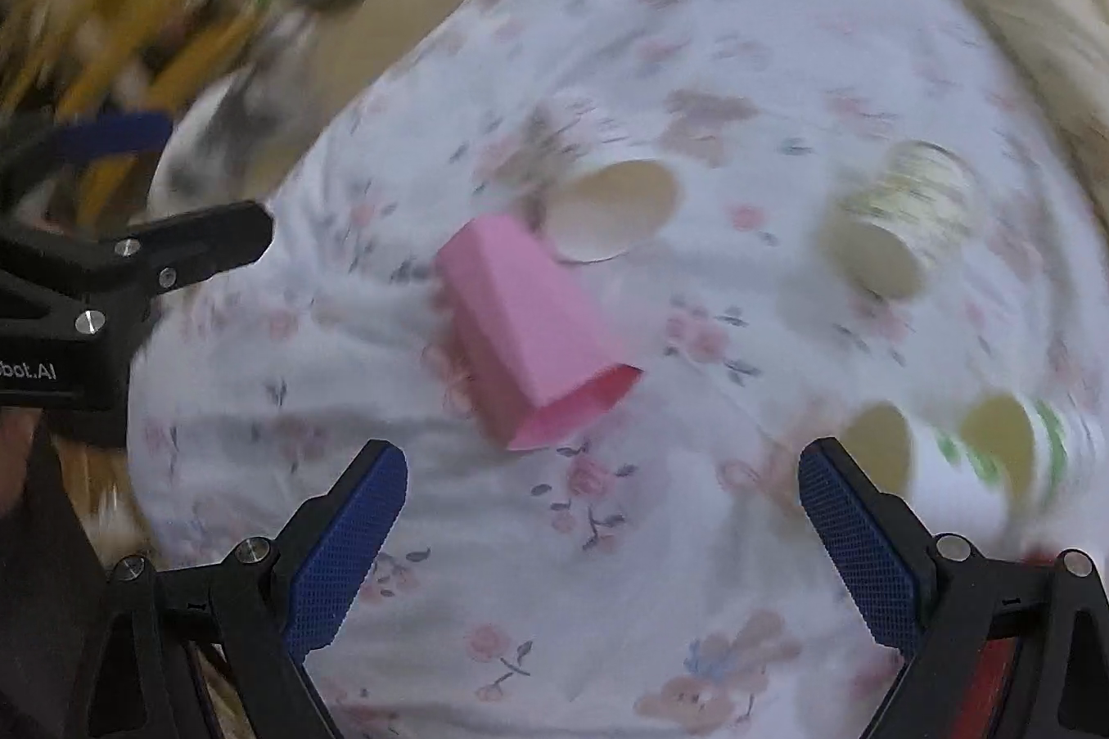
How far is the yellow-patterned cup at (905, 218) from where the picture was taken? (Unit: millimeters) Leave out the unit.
216
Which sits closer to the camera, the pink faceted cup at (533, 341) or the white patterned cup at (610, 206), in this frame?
pink faceted cup
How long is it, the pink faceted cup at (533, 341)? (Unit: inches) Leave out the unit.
4.3
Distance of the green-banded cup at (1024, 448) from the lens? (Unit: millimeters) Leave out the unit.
165
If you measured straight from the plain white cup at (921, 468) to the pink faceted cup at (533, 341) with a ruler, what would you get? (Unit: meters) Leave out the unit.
0.161
